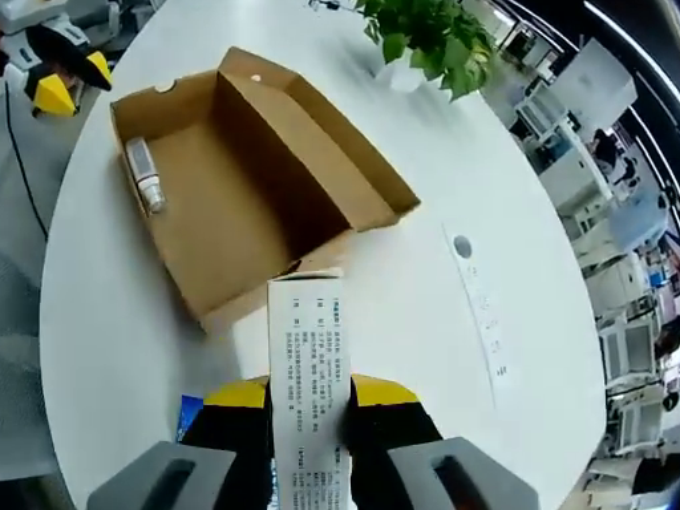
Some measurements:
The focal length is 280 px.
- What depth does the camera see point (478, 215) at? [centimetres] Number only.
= 48.7
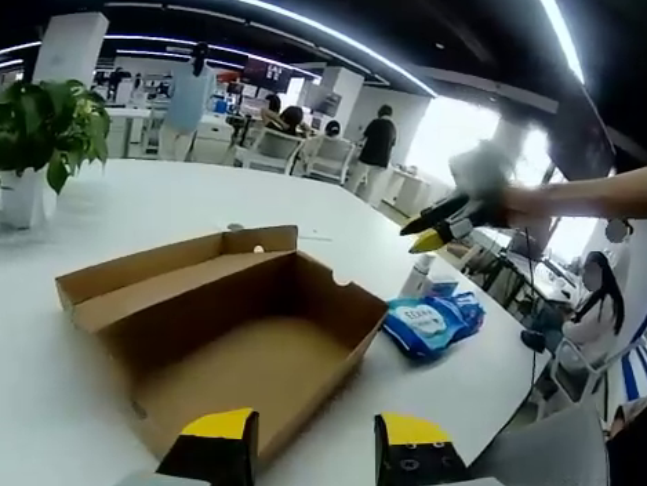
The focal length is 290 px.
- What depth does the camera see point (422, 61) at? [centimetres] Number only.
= 395.6
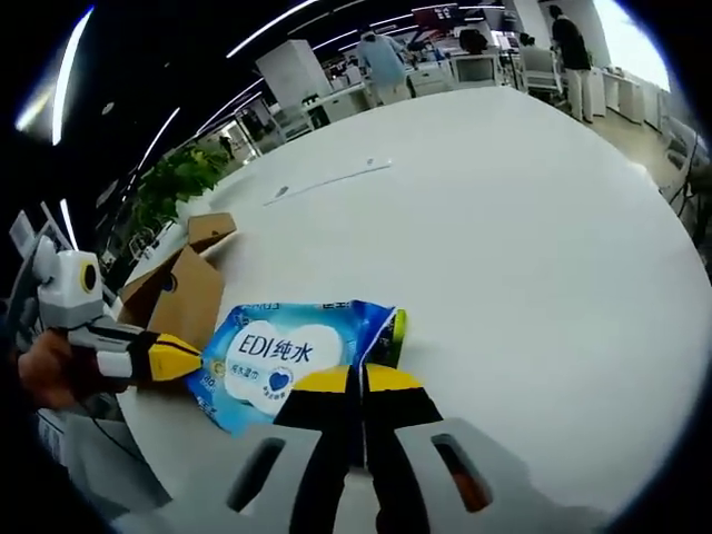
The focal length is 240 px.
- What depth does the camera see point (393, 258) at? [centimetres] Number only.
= 22.4
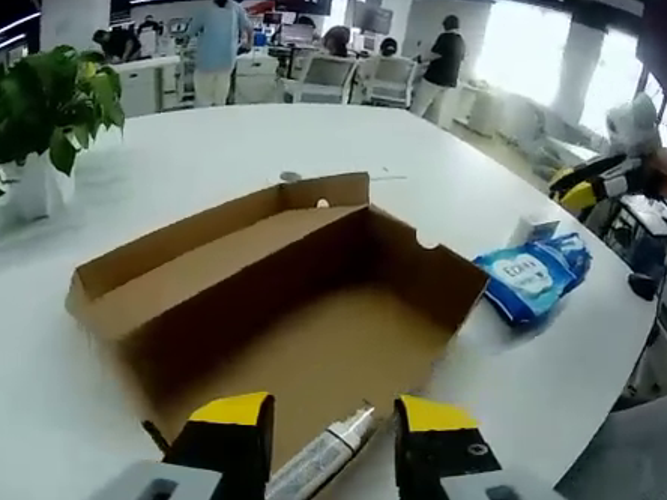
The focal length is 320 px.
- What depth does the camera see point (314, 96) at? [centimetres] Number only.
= 230.5
